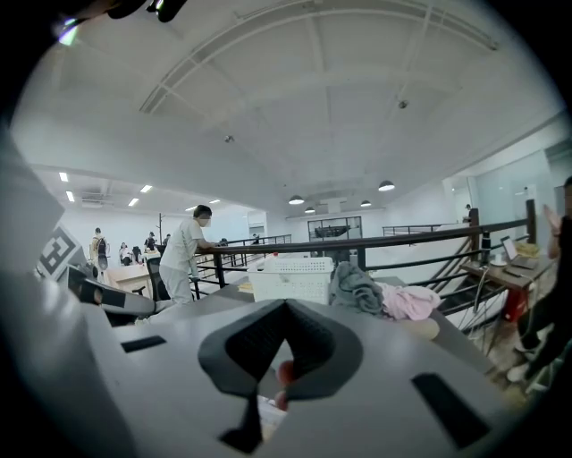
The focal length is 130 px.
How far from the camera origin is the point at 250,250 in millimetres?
1220

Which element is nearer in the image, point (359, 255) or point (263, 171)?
point (359, 255)

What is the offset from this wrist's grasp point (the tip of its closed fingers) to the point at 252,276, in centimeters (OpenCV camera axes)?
(-13.6, 13.3, 42.8)

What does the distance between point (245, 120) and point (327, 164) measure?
9.783ft

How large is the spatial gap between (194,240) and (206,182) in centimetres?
218.6

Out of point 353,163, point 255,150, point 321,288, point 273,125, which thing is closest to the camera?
point 321,288

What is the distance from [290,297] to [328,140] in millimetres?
4031

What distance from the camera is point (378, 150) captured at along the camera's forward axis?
3.308 meters

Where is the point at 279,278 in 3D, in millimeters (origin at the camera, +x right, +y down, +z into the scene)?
(-29, 179, 501)

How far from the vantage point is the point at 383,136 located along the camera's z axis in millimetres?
2729

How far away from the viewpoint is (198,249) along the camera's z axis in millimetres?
1429

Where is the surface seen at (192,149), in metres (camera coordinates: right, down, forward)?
(-2.042, -1.776, 2.312)

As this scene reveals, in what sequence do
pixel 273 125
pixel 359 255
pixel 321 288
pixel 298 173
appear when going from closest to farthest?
pixel 321 288, pixel 359 255, pixel 273 125, pixel 298 173

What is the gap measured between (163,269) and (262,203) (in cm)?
439.8

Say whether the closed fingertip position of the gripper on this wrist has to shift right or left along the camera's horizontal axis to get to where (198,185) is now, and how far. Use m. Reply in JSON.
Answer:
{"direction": "left", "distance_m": 1.990}

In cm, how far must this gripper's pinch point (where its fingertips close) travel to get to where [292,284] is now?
40.9

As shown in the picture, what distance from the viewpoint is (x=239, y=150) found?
3.434 m

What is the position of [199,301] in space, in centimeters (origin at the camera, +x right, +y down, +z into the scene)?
(-51.6, 40.9, 66.8)

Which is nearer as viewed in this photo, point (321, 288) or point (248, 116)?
point (321, 288)

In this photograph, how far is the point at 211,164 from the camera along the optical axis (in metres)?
2.821

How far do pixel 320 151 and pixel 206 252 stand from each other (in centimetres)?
397.8

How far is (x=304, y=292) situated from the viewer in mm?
480

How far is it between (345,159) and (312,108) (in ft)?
7.320

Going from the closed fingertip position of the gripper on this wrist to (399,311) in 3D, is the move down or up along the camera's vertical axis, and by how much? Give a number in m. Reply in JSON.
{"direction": "down", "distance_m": 0.200}

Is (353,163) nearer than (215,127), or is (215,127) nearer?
(215,127)

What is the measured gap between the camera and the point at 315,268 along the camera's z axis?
697 mm

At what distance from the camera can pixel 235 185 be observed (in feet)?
12.086
